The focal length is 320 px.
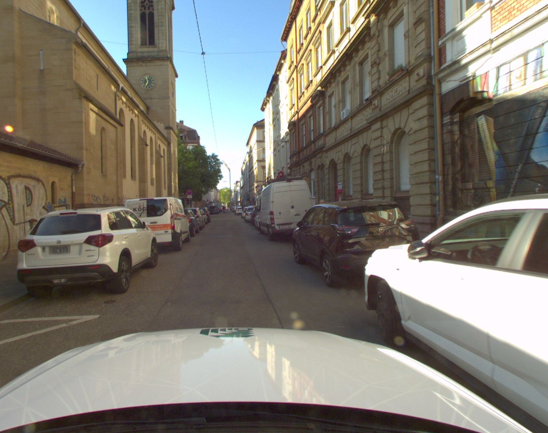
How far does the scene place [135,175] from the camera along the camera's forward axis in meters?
22.5

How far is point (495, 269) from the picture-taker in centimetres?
244

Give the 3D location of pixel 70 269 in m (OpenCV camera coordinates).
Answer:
(-3.34, 0.86, 4.86)

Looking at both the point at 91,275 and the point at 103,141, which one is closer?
the point at 91,275

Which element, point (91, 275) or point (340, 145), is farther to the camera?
point (340, 145)

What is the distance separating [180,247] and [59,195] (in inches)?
210

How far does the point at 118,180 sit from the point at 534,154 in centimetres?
1722

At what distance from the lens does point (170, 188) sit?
35.5 metres

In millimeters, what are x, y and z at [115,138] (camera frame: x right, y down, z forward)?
(-9037, -4372, 16980)

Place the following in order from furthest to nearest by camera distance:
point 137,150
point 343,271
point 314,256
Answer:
point 137,150 > point 314,256 > point 343,271

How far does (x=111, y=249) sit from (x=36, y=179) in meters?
7.38

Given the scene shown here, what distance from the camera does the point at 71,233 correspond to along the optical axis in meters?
5.00

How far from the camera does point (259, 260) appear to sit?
9.27 m

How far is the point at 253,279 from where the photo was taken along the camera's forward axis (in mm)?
6833

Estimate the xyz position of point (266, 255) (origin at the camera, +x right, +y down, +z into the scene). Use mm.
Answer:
(-300, 1187, 10132)

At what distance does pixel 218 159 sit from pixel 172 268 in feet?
161

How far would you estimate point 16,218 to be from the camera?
29.1 feet

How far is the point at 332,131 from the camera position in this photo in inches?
713

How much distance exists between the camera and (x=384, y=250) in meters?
4.00

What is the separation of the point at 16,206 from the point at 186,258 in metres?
5.60

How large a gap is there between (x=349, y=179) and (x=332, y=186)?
8.82 feet

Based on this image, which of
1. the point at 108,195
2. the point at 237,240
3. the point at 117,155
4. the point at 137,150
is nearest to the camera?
the point at 237,240
